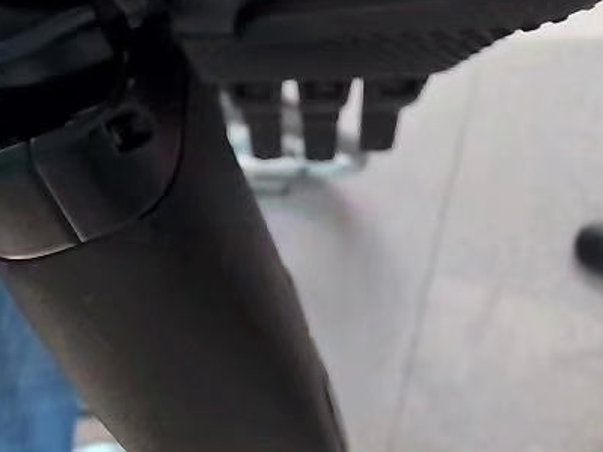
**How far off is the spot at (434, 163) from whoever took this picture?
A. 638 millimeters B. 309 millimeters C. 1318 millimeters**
A

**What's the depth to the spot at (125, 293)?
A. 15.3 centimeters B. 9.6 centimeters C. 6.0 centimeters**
C

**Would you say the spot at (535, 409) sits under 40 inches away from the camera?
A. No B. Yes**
B

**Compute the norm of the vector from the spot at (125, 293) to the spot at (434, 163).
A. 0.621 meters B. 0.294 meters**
A

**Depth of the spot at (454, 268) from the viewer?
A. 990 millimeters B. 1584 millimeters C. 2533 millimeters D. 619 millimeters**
D

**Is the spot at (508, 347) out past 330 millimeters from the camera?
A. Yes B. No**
A

